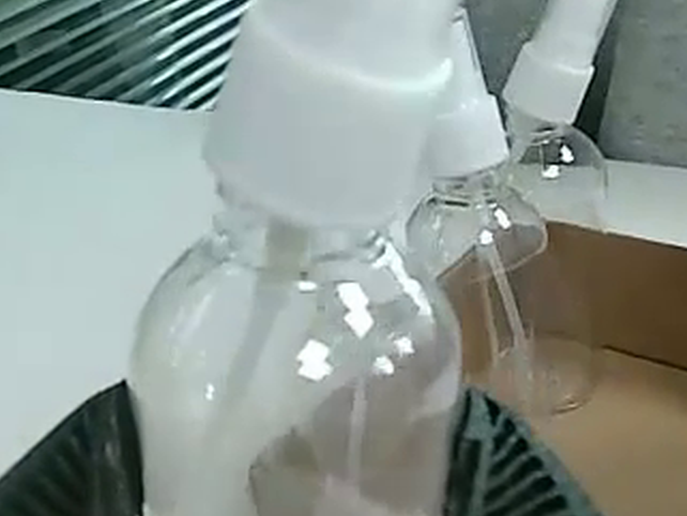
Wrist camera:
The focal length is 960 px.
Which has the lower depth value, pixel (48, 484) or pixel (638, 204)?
Pixel (48, 484).
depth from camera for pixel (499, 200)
Around 26.2 cm.
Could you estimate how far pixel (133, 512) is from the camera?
Around 11.4 cm.
